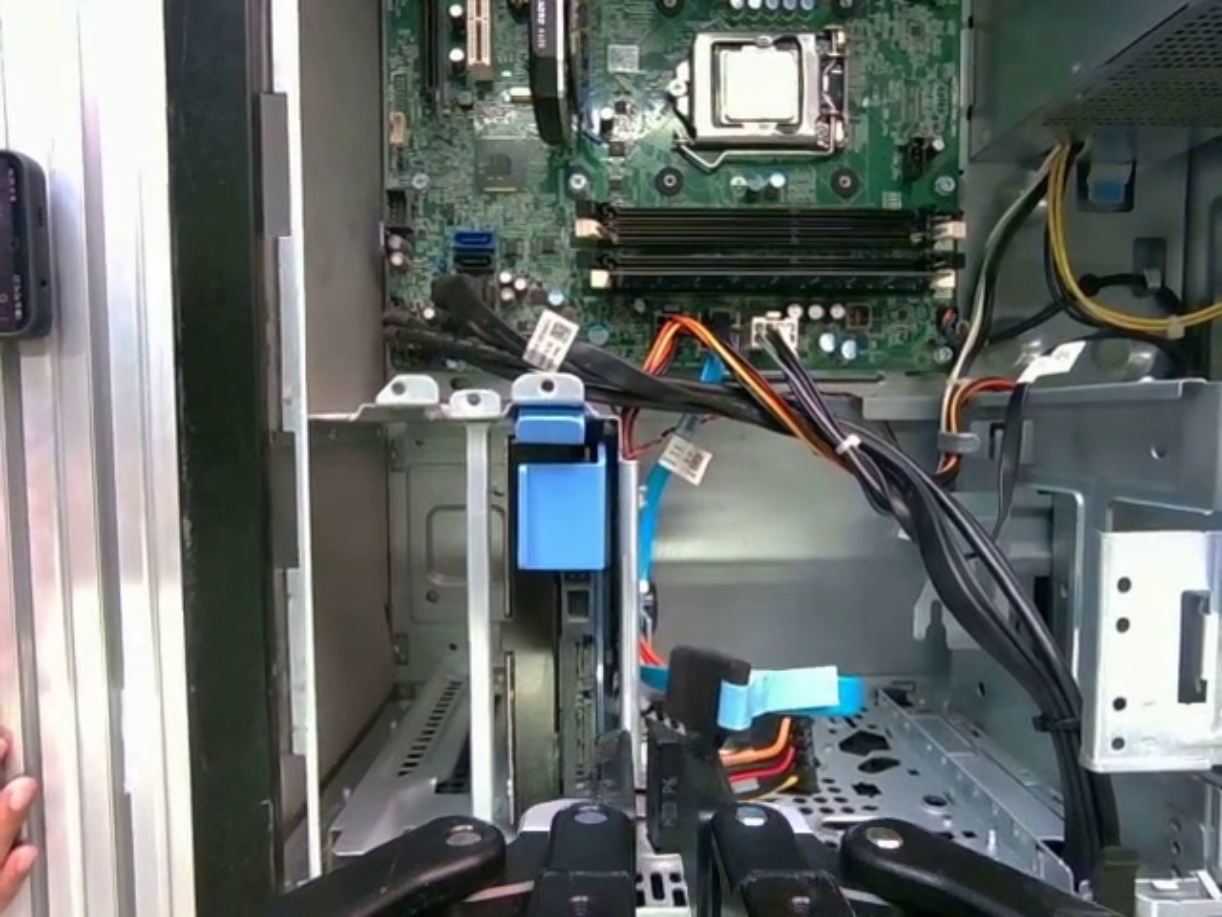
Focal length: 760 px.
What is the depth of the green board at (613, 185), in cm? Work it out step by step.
True size: about 24.2 cm
Edge pixels: (386, 185), (955, 185)
Apparent size = 955 - 386 = 569 px
Distance from the camera = focal length * true size / apparent size = 760 * 24.2 / 569 = 32.3 cm
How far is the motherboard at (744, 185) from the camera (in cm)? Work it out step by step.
True size: about 24.4 cm
Edge pixels: (386, 185), (959, 185)
Apparent size = 959 - 386 = 573 px
Distance from the camera = focal length * true size / apparent size = 760 * 24.4 / 573 = 32.4 cm
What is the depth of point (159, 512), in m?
0.342
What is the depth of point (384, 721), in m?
0.301
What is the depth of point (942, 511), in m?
0.255
